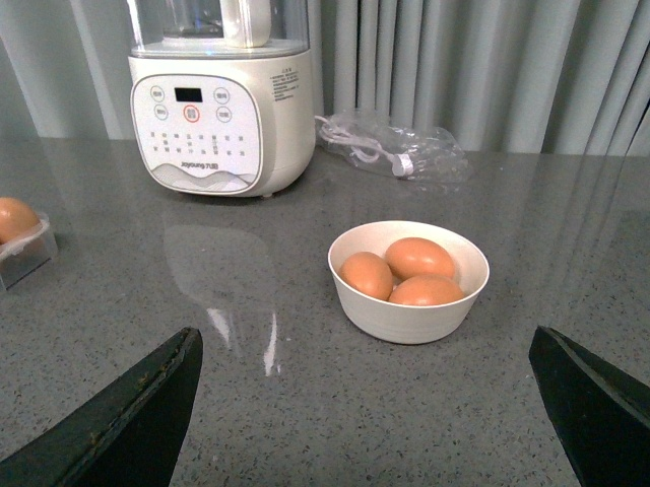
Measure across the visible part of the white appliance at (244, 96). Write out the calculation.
Physical size ≈ 20.5 cm
Opposite edges: (131, 100), (311, 94)
Size in pixels = √((311 - 131)² + (100 - 94)²) = 180 px
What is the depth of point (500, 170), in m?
0.605
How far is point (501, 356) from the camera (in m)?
0.284
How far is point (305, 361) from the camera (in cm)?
28.0
